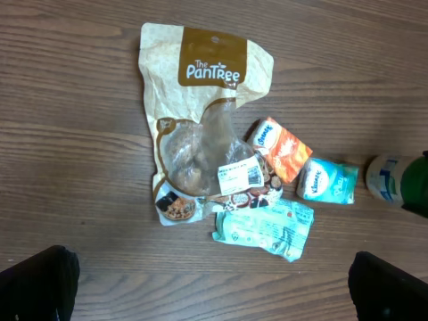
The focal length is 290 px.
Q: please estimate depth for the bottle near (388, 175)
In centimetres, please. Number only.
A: 36.8
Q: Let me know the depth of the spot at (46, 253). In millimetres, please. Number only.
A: 85
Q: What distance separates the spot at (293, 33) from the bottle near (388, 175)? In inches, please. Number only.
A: 8.8
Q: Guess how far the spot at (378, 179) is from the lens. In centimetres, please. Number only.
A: 38.5
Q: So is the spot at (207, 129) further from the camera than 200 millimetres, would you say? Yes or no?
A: yes
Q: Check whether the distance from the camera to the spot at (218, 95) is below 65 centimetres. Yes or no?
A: yes
